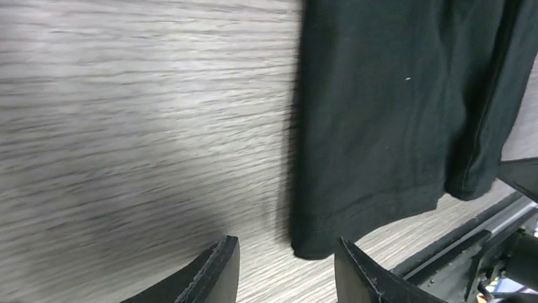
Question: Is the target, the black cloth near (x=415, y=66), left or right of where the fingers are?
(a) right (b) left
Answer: a

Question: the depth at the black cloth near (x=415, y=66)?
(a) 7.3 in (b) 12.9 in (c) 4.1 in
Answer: a

